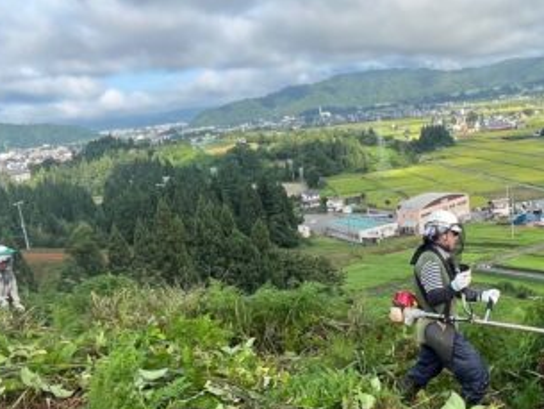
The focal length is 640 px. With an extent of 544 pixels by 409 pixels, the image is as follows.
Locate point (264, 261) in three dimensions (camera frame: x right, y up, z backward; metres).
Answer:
(-0.39, -3.67, -41.49)

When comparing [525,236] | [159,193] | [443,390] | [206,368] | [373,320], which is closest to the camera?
[206,368]

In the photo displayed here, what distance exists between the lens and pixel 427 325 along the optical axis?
5825mm

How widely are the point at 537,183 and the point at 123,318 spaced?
236 feet

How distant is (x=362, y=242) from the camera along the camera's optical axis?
58586 mm

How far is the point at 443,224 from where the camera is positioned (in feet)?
19.4

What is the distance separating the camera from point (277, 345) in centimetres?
767

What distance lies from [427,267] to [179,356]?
241 cm

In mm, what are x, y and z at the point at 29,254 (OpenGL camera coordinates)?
(-23760, -5108, -68131)

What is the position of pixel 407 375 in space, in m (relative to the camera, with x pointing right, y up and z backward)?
(1.30, -1.65, -5.99)

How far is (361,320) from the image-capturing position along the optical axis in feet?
26.2

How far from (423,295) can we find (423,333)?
0.36 m

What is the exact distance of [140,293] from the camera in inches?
342

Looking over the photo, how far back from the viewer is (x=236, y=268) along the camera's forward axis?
41135 mm

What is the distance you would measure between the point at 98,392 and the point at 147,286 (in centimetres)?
552

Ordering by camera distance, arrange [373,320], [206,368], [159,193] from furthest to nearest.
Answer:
1. [159,193]
2. [373,320]
3. [206,368]

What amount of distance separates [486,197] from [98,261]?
3950 centimetres

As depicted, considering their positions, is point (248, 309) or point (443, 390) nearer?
point (443, 390)

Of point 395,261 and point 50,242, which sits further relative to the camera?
point 50,242

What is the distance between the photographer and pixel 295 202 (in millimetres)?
79418

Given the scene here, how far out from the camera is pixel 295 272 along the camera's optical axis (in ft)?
127

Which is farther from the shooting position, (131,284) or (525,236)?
(525,236)

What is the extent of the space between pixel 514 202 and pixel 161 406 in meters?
64.4
